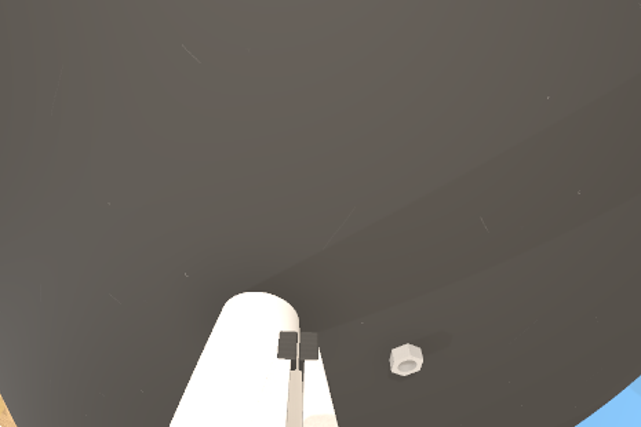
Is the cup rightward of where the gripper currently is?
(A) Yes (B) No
(B) No
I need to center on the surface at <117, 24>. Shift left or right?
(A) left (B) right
(A) left
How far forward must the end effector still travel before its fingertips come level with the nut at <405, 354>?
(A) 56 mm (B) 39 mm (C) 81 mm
(B) 39 mm
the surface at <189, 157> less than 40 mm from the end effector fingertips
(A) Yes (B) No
(B) No
